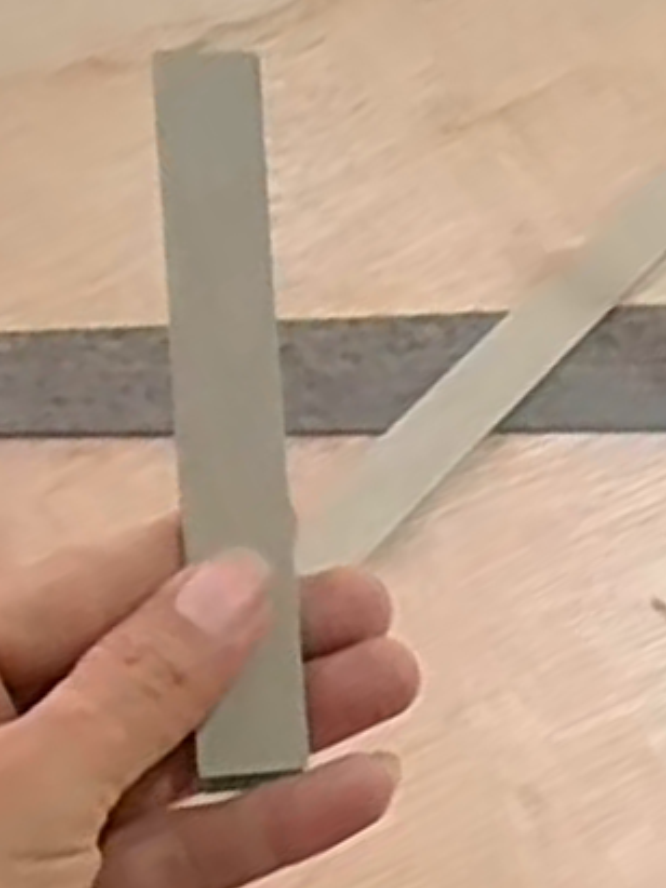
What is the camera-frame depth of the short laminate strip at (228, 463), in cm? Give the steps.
Edge pixels: (204, 50), (256, 782)
Real span parallel to the image plane ≈ 13.7 cm
Span in pixels = √((256 − 204)² + (782 − 50)²) = 734 px
Focal length ≈ 1560 px
Depth = focal length × real span / span in pixels = 1560 × 13.7 / 734 = 29.1 cm
